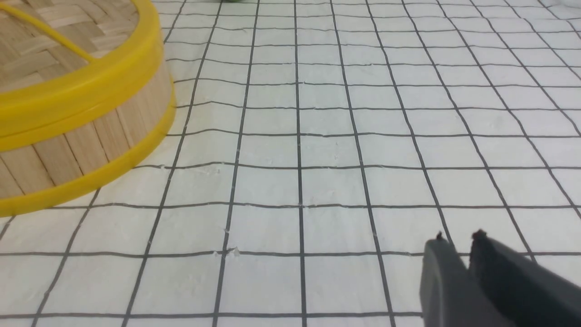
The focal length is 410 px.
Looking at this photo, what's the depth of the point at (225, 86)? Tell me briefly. I'd estimate 39.6 cm.
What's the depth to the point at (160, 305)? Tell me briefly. Approximately 23.1 cm.
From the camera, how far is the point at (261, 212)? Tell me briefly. Maybe 28.0 cm.
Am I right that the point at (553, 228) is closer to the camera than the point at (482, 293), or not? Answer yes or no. no
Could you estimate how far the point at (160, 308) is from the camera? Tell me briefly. The camera is 23.0 cm from the point at (160, 308).
